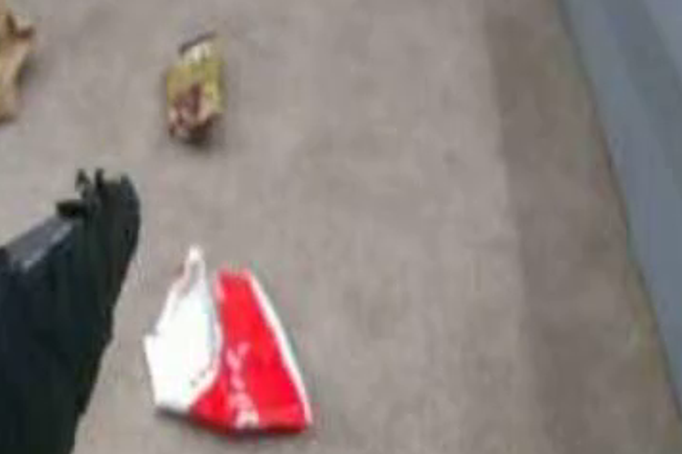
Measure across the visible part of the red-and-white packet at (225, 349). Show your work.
True size ~ 12.9 cm
Opposite edges: (157, 318), (305, 386)
Apparent size = sqrt((305 - 157)**2 + (386 - 318)**2) = 163 px
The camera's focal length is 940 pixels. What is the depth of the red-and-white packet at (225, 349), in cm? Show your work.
Distance from the camera = focal length * true size / apparent size = 940 * 12.9 / 163 = 74.4 cm
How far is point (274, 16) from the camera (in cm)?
126.2
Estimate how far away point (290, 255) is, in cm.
85.6
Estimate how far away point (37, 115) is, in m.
1.004
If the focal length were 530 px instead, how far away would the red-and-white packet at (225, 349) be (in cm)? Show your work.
Distance from the camera = focal length * true size / apparent size = 530 * 12.9 / 163 = 41.9 cm
